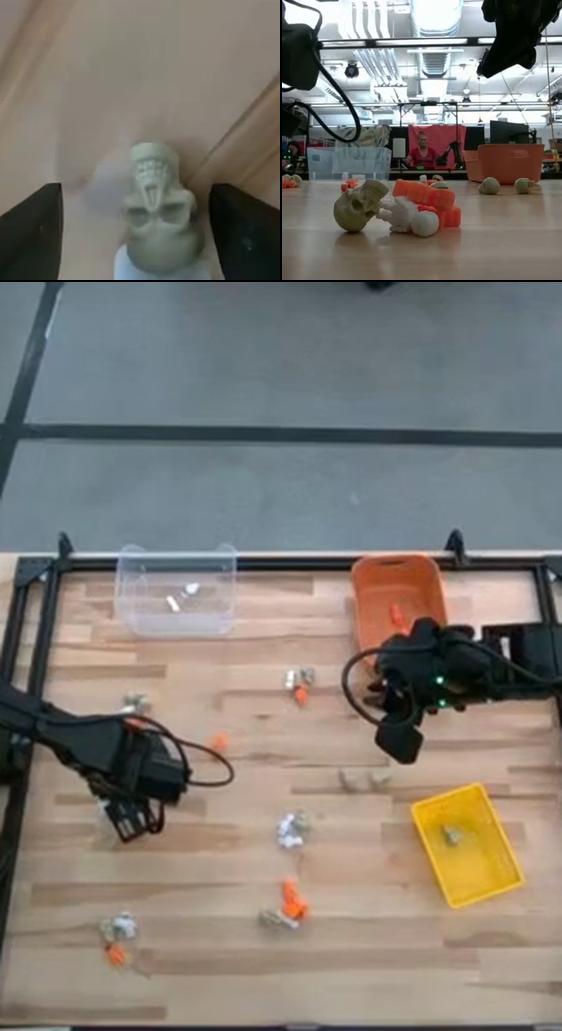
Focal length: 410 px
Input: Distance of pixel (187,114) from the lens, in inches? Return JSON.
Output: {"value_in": 3.9}
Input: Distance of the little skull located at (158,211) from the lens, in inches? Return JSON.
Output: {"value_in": 4.0}
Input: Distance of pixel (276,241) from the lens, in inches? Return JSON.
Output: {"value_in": 3.0}
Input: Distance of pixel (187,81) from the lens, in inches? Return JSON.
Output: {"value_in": 3.8}
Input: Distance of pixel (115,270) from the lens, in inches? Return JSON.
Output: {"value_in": 4.6}
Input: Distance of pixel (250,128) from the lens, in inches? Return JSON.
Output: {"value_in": 3.9}
